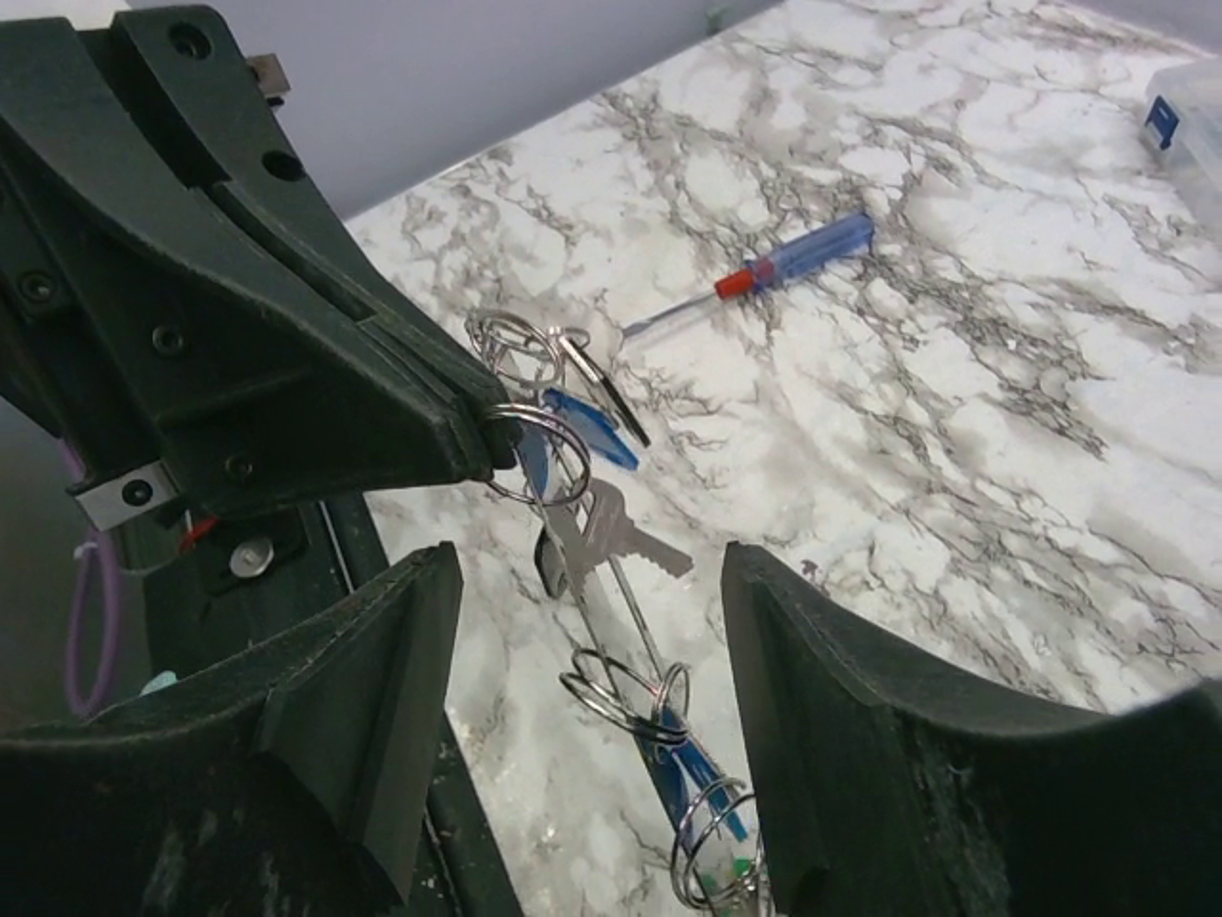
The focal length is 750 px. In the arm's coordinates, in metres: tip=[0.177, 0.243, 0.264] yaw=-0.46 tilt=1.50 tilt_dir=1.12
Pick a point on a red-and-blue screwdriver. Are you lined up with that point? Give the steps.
Red-and-blue screwdriver: at (850, 234)
Going straight down, the gripper lands at: (710, 813)
Gap right in the picture ≈ 0.131 m
Gap up in the picture ≈ 0.363 m
Picture right, in the arm's axes = (cos(yaw), sin(yaw)) = (cos(-0.46), sin(-0.46)) = (0.896, -0.444)
Picture up, in the arm's axes = (-sin(yaw), cos(yaw)) = (0.444, 0.896)
Move = gap right × picture right + gap up × picture up = 0.131 × (0.896, -0.444) + 0.363 × (0.444, 0.896) = (0.279, 0.267) m
Target = tip + move = (0.177, 0.243) + (0.279, 0.267) = (0.456, 0.510) m
Length of the move = √(0.279² + 0.267²) = 0.386 m
Lined up (within 0.02 m)? 0.386 ≥ 0.02, so no
